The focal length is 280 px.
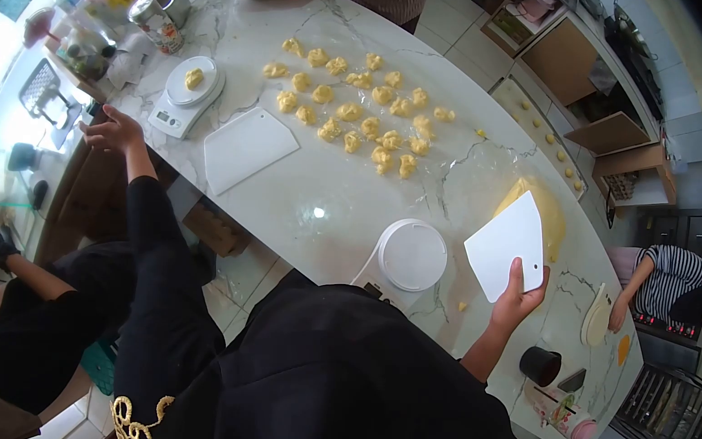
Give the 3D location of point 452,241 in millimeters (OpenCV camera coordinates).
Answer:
(208, 41, 543)

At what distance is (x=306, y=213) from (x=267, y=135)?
177 mm

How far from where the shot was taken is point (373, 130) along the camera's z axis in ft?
1.741

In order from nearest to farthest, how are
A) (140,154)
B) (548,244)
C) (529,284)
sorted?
(529,284) → (140,154) → (548,244)

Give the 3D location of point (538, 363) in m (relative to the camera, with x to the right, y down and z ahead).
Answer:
(0.492, 0.347, 0.522)

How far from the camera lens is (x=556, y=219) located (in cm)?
53.4

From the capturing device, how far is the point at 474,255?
0.451 m

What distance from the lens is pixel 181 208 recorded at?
1.029 m

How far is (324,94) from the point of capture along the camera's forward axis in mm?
515

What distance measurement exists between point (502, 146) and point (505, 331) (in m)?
0.432

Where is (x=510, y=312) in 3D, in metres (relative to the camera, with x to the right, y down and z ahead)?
(0.219, 0.119, 0.318)

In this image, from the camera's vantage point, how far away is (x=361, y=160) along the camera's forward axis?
534 mm

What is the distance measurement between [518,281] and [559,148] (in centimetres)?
98.7

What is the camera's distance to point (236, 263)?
4.287 feet

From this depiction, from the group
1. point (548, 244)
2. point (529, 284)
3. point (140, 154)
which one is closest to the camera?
point (529, 284)

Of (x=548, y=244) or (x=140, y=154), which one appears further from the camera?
(x=548, y=244)

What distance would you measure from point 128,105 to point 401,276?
0.757 meters

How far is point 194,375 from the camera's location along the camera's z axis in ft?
0.432

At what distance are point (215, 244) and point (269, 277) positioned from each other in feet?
1.155

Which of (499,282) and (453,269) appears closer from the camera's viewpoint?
(499,282)

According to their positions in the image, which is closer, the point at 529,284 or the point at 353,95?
the point at 529,284

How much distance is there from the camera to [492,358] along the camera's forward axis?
33.9cm

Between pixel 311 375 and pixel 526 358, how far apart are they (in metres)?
0.696
